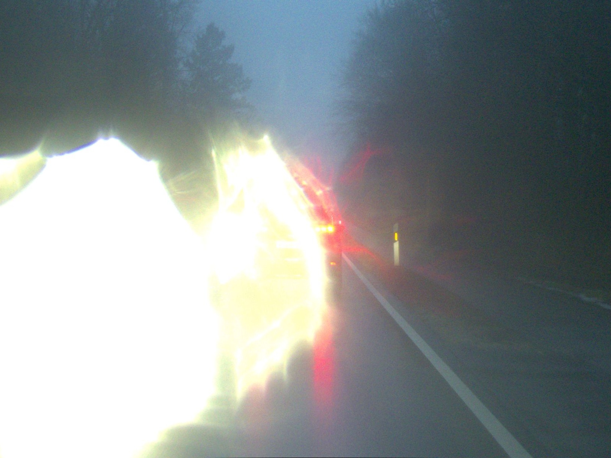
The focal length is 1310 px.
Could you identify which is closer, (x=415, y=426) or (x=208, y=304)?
(x=415, y=426)

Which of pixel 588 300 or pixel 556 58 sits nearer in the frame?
pixel 588 300

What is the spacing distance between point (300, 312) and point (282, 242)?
1.22 metres

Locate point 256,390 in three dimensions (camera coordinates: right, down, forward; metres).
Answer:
(-0.81, 2.64, 21.48)

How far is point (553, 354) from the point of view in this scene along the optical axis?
14038 millimetres

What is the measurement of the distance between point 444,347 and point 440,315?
5031 millimetres

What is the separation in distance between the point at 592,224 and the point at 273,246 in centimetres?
1738

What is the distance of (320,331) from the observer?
2160 cm

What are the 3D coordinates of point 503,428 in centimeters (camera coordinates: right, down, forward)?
(135, 135, 892)

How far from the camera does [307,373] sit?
70.3 ft

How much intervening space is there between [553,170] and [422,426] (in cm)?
4091

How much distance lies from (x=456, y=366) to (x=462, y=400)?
5.11 ft

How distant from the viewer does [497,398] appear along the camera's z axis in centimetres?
962

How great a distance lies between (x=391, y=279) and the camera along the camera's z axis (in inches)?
848

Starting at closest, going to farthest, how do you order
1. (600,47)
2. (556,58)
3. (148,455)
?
1. (148,455)
2. (600,47)
3. (556,58)

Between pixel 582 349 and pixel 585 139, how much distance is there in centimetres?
2992

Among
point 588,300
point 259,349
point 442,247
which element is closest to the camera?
point 259,349

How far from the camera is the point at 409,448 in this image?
26.7ft

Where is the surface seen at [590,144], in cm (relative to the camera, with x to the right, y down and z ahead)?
(933, -277, 4278)

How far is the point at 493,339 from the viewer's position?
15603 millimetres

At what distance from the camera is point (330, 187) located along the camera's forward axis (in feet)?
70.4

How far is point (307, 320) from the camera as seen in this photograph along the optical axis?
21534mm

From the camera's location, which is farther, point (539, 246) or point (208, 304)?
point (539, 246)
